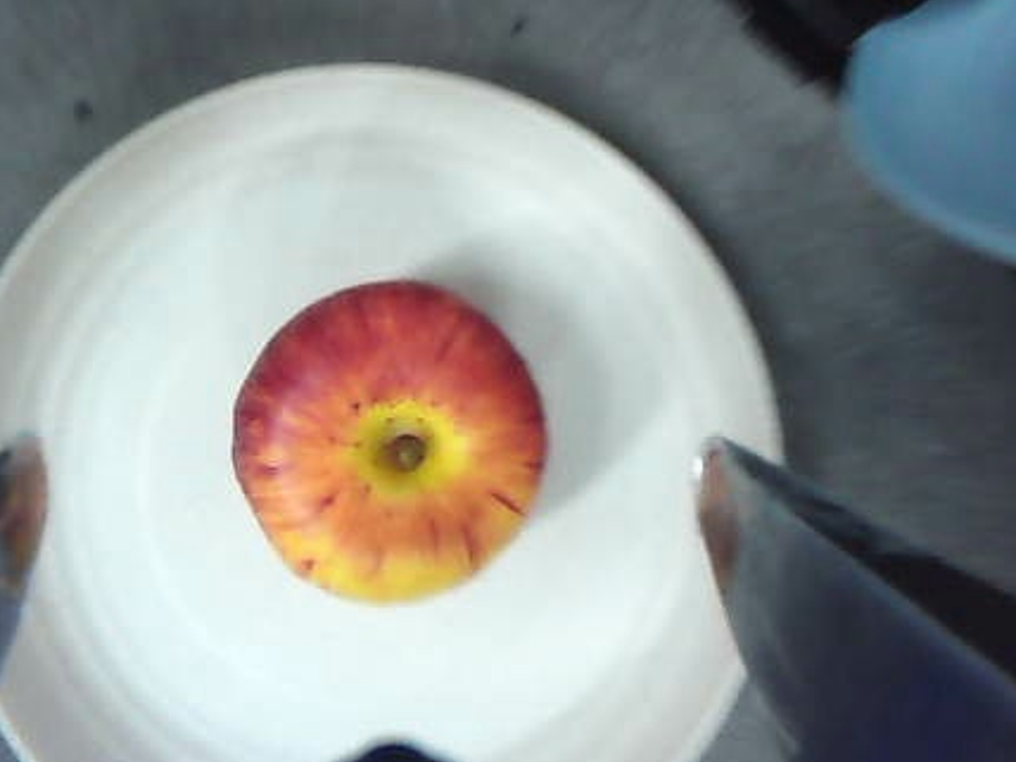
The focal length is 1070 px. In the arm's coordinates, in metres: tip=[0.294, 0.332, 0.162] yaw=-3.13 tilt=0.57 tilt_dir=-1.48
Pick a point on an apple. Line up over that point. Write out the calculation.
Apple: pixel (388, 440)
Going straight down, the gripper lands at: (391, 470)
Gap right in the image ≈ 0.000 m
Gap up in the image ≈ 0.006 m
Image right, in the arm's axes = (cos(yaw), sin(yaw)) = (cos(-3.13), sin(-3.13)) = (-1.000, -0.012)
Image up, in the arm's axes = (-sin(yaw), cos(yaw)) = (0.012, -1.000)
Move = gap right × image right + gap up × image up = 0.000 × (-1.000, -0.012) + 0.006 × (0.012, -1.000) = (0.000, -0.006) m
New position = tip + move = (0.294, 0.332) + (0.000, -0.006) = (0.294, 0.326) m
Distance to move = √(0.000² + (-0.006)²) = 0.006 m
Lined up to begin with (within 0.02 m)? 0.006 < 0.02, so yes
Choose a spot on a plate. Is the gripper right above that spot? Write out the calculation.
Plate: pixel (148, 302)
Going straight down, the gripper lands at: (391, 470)
Gap right in the image ≈ -0.064 m
Gap up in the image ≈ 0.042 m
Image right, in the arm's axes = (cos(yaw), sin(yaw)) = (cos(-3.13), sin(-3.13)) = (-1.000, -0.012)
Image up, in the arm's axes = (-sin(yaw), cos(yaw)) = (0.012, -1.000)
Move = gap right × image right + gap up × image up = -0.064 × (-1.000, -0.012) + 0.042 × (0.012, -1.000) = (0.065, -0.041) m
New position = tip + move = (0.294, 0.332) + (0.065, -0.041) = (0.359, 0.291) m
Distance to move = √(0.065² + (-0.041)²) = 0.077 m
Lined up (within 0.02 m)? 0.077 ≥ 0.02, so no
